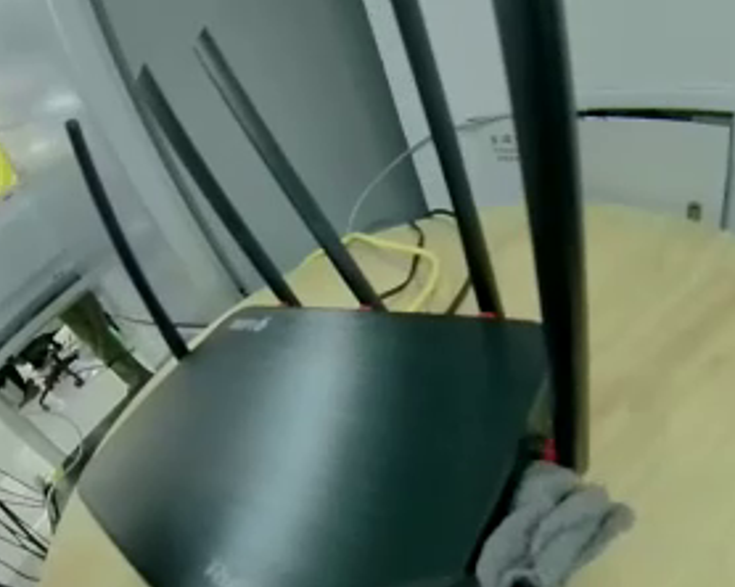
> Estimate the depth separation of the spot at pixel column 331, row 390 relative to the flat black plastic router seen at column 310, row 456. Round it.
1 inch.
> how far away is the spot at pixel column 601, row 27 from the camera in this shot
[A] 57 inches
[B] 26 inches
[C] 12 inches
[D] 123 inches
[C] 12 inches
> Can you tell how far the small crumpled grey cloth seen at column 543, row 530 is from the camera?
[A] 6 inches
[B] 4 inches
[B] 4 inches
> the thin black antenna seen at column 511, row 46 further from lens than the spot at pixel column 159, row 117
[A] No
[B] Yes
[A] No
